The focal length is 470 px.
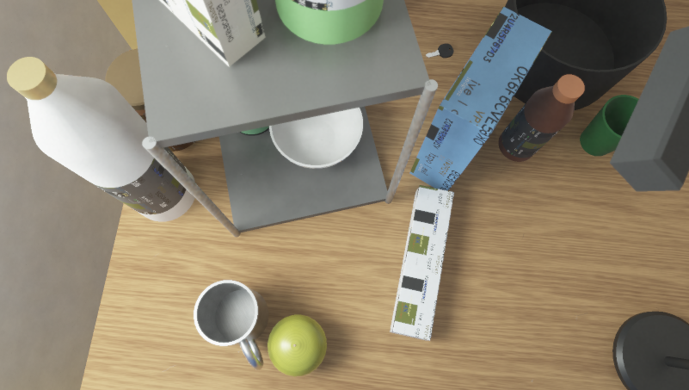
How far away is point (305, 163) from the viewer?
25.37 inches

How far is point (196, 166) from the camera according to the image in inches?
26.55

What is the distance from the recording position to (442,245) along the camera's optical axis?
609 millimetres

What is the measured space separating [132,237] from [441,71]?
1.684 feet

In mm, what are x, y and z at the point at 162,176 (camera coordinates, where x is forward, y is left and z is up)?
(544, 213, 22)

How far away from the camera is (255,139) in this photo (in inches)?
26.56

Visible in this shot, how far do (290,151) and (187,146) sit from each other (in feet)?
0.501

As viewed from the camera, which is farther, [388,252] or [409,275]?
[388,252]

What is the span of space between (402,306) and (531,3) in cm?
52.6

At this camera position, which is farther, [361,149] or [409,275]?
[361,149]

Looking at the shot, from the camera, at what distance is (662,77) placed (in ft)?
0.808

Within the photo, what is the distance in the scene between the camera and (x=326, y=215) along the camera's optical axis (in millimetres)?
656

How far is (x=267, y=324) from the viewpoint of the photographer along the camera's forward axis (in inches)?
24.11

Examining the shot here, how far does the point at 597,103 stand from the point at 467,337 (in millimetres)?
404

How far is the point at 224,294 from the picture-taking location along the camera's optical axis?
607 millimetres

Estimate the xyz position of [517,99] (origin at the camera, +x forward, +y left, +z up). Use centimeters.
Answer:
(71.3, -26.0, 14.4)

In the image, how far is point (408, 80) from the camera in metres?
0.363

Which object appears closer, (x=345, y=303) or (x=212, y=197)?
(x=345, y=303)

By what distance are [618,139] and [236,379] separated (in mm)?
581

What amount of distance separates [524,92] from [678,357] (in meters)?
0.397

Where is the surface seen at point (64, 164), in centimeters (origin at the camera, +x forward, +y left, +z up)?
(43.7, 26.3, 2.9)
